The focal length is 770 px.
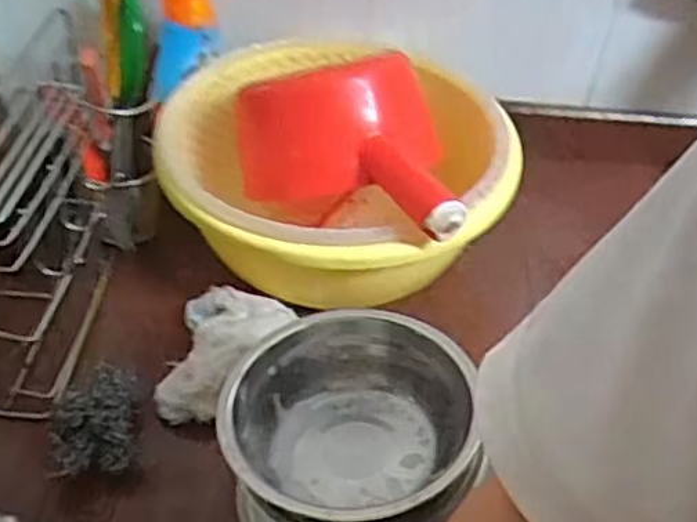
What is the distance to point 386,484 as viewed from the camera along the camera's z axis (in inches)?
18.66

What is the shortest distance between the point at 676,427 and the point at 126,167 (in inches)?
21.75

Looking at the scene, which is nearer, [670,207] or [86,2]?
[670,207]

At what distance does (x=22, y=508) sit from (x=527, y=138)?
62.4 cm

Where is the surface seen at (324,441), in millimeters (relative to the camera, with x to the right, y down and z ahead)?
(-16, 118, 503)

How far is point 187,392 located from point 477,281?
0.982ft

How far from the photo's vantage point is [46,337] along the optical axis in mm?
609

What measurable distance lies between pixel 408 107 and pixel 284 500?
39.2 cm

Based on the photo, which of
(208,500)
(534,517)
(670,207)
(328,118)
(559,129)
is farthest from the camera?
(559,129)

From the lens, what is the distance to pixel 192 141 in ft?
2.401

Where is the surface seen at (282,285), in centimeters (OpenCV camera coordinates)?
(-5.7, 2.1, 67.3)

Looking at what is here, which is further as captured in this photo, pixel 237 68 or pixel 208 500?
pixel 237 68

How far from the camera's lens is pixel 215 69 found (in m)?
0.767

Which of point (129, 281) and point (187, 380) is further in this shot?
point (129, 281)

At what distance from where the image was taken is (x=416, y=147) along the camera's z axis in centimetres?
72.8

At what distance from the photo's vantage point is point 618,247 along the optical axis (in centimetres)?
29.8

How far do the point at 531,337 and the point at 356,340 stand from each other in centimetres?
19.9

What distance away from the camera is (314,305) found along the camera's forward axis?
0.693 m

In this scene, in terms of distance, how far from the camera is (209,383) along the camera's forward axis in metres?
0.593

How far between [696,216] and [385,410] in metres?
0.298

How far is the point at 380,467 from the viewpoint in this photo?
0.487 m

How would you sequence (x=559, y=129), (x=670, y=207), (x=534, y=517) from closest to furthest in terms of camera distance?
(x=670, y=207) → (x=534, y=517) → (x=559, y=129)

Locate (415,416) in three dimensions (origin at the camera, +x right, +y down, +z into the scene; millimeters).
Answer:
(45, 104, 511)
